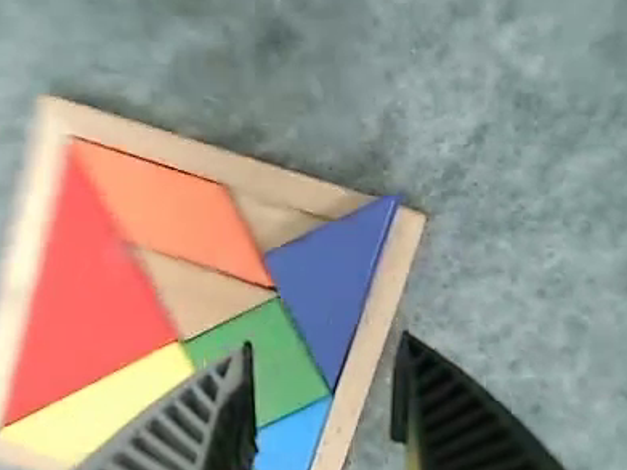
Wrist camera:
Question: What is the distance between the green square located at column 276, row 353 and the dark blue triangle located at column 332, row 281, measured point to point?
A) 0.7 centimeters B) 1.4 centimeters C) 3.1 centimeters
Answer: C)

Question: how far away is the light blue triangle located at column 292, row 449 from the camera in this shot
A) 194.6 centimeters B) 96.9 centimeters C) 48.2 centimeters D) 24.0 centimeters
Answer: D)

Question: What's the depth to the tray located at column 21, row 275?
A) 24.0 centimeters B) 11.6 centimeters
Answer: A)

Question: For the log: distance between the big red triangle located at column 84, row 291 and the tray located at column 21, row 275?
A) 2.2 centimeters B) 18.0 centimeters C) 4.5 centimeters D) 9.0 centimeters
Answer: A)

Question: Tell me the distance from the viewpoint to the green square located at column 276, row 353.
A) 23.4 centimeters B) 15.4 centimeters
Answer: A)

